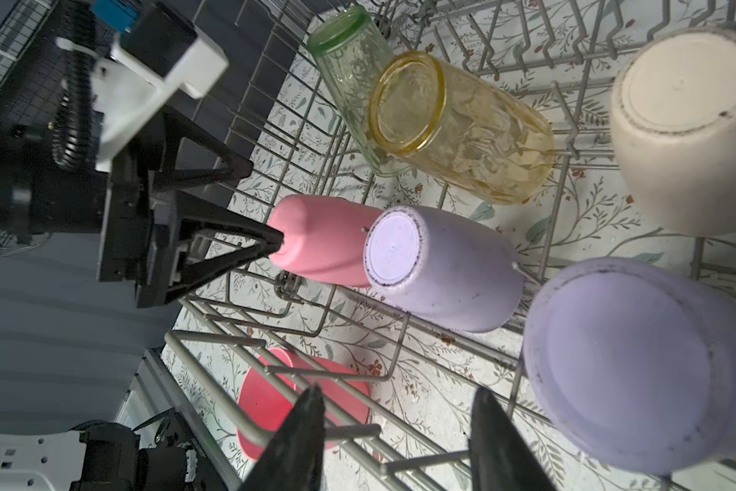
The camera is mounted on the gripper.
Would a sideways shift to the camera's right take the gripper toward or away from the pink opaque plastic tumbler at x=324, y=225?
away from

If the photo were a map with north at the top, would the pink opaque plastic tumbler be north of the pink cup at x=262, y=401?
yes

